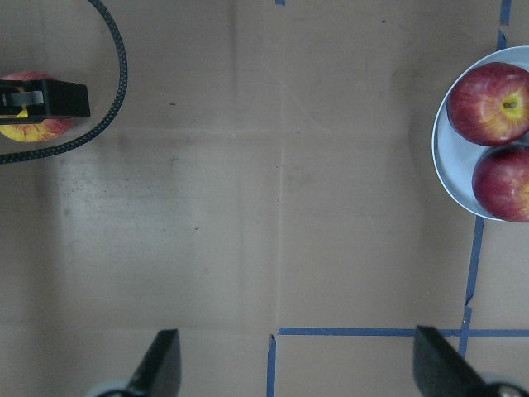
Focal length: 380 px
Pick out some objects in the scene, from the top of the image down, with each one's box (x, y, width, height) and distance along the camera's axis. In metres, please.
- white bowl: [431, 45, 98, 176]; 0.419 m
- red apple: [447, 62, 82, 84]; 0.348 m
- red apple: [472, 145, 57, 77]; 0.373 m

